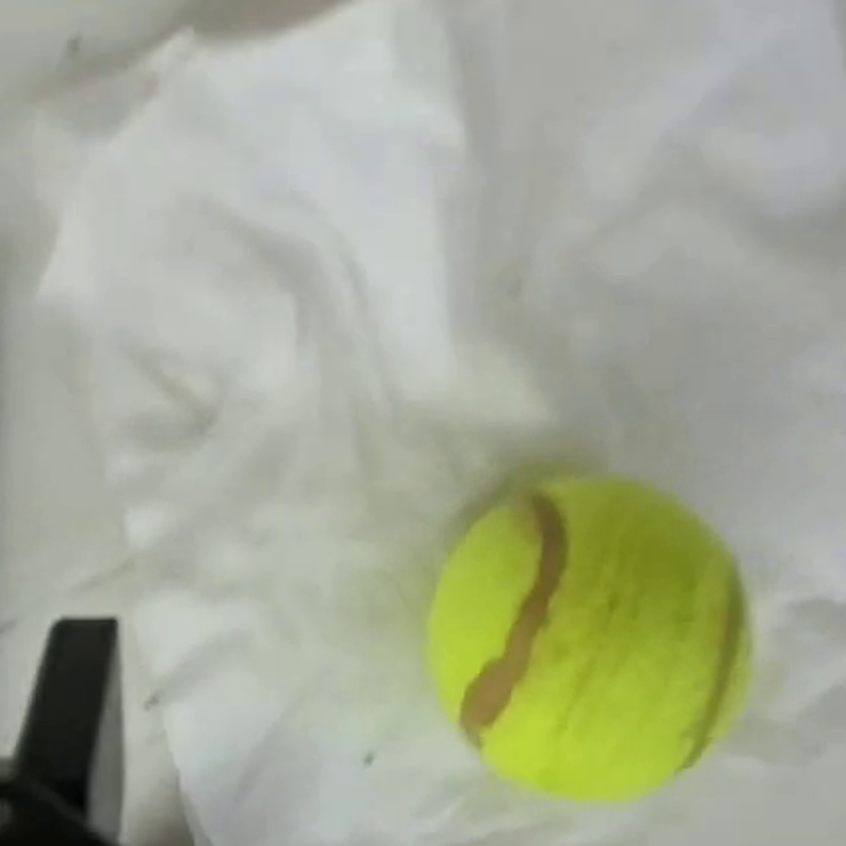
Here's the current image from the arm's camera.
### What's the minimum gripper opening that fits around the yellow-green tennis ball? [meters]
0.059 meters

